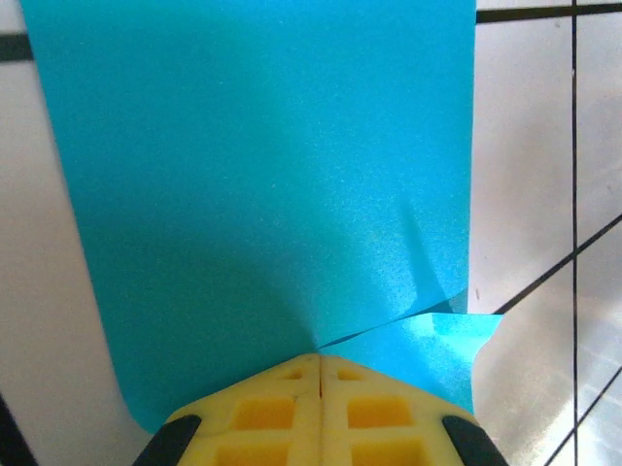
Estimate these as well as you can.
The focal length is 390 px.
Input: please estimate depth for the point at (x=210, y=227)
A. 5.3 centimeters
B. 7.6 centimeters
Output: B. 7.6 centimeters
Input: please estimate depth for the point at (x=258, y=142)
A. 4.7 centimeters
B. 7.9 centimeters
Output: B. 7.9 centimeters
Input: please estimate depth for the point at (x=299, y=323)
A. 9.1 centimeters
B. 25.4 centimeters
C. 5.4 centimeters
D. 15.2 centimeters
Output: A. 9.1 centimeters
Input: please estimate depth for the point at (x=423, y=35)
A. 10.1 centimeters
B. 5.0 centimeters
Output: A. 10.1 centimeters
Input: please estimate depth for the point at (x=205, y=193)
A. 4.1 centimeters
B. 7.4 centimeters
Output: B. 7.4 centimeters
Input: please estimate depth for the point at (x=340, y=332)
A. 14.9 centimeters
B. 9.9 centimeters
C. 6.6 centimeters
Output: B. 9.9 centimeters
